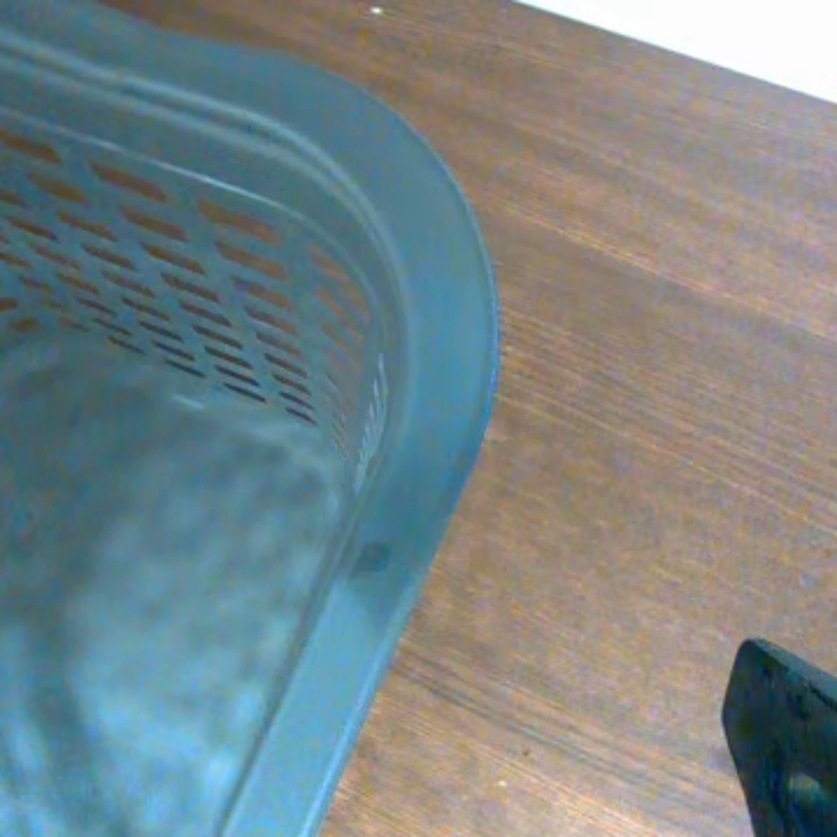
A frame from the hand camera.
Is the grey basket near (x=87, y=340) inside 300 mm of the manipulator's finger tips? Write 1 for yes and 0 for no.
0
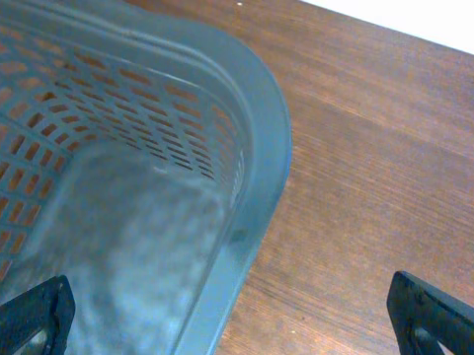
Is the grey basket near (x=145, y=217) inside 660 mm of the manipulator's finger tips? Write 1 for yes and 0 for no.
1
